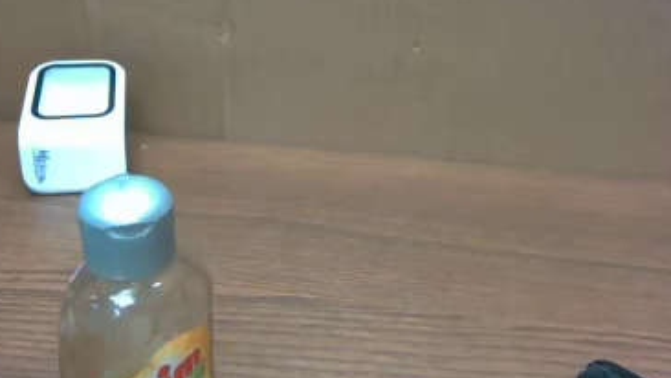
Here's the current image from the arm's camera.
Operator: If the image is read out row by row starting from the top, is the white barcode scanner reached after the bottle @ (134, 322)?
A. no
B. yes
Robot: A
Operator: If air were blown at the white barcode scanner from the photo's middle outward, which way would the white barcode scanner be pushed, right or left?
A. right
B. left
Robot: B
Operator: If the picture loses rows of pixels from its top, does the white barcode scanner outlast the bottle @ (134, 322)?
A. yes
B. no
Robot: B
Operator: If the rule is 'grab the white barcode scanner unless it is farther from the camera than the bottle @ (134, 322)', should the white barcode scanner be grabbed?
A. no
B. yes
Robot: A
